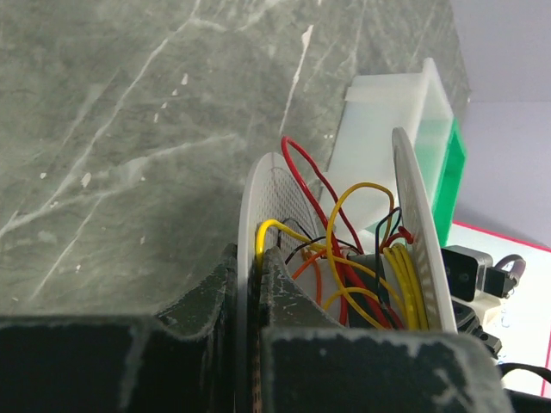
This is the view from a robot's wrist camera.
Question: Which of these two is further from the camera: the surface at (x=295, y=290), the surface at (x=423, y=155)? Tell me briefly.
Answer: The surface at (x=423, y=155).

Question: From where the camera stands, is the surface at (x=131, y=335) or the surface at (x=529, y=17) closer? Tell me briefly.
Answer: It looks like the surface at (x=131, y=335) is nearer.

Question: What's the straight distance from the surface at (x=423, y=155) over to the surface at (x=115, y=19)? Round it. Tell me briefly.
Answer: Looks like 35 cm.

Question: distance from camera to the surface at (x=526, y=289)? Round it. Tell me briefly.
Answer: I'd estimate 69 cm.

Question: Which is at a greater distance from the camera, the surface at (x=308, y=140) or the surface at (x=115, y=19)? Tell me briefly.
Answer: The surface at (x=308, y=140), I'd say.

Question: Let me check the distance from the surface at (x=529, y=17) to the surface at (x=526, y=289). Round it. Tell me briefly.
Answer: My estimate is 47 cm.

